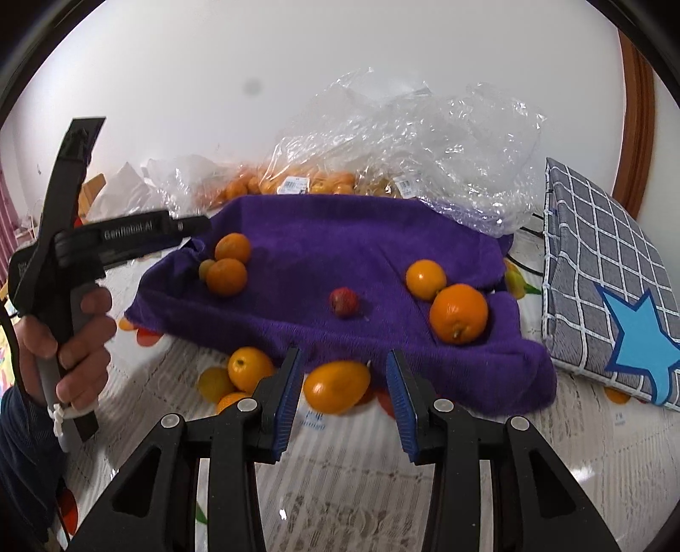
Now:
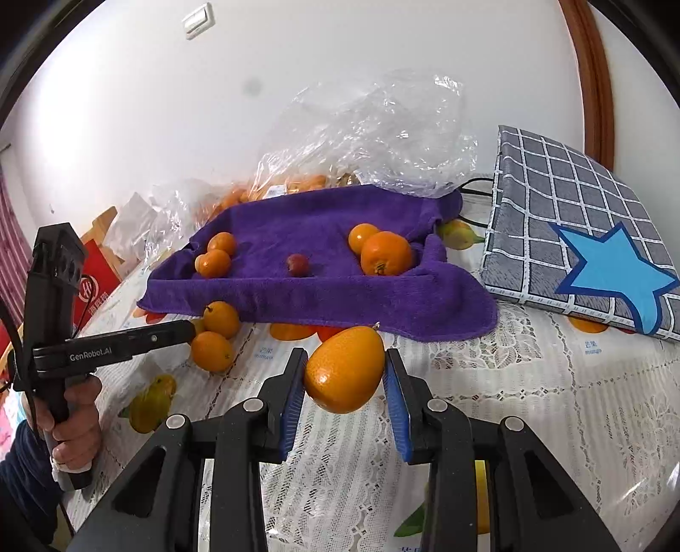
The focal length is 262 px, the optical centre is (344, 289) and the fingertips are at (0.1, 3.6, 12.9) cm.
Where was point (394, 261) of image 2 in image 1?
[475, 326]
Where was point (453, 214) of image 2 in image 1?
[504, 253]
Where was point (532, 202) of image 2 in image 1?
[581, 257]
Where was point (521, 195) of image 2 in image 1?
[574, 249]
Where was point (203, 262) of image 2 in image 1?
[214, 274]
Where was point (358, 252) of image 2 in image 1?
[419, 297]
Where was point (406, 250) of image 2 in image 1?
[485, 312]
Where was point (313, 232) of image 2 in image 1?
[349, 250]
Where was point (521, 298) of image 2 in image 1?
[576, 372]
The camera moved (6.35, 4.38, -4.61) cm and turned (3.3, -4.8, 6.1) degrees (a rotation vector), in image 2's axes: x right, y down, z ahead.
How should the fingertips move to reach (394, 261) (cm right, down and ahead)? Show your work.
Match in image 1: (475, 326)
Lens distortion: too large to triangulate
Estimated depth ≈ 19.4 cm
Right of the camera = (x - centre x) * depth / focal length = (394 - 344) * 19.4 / 262 = 3.7 cm
Down from the camera = (y - centre y) * depth / focal length = (261 - 289) * 19.4 / 262 = -2.1 cm
Offset = (right, down, depth) - fingertips = (3.7, -2.1, 19.4) - (0.1, 3.6, 12.9) = (3.6, -5.7, 6.5) cm
Would closing now pinch that exact spot? no
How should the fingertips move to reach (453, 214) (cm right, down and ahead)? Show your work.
Match in image 1: (504, 253)
Lens distortion: too large to triangulate
Estimated depth ≈ 28.3 cm
Right of the camera ≈ 12.9 cm
Down from the camera ≈ -8.9 cm
Offset = (right, down, depth) - fingertips = (12.9, -8.9, 28.3) - (0.1, 3.6, 12.9) = (12.8, -12.5, 15.4) cm
Would closing now pinch that exact spot? no
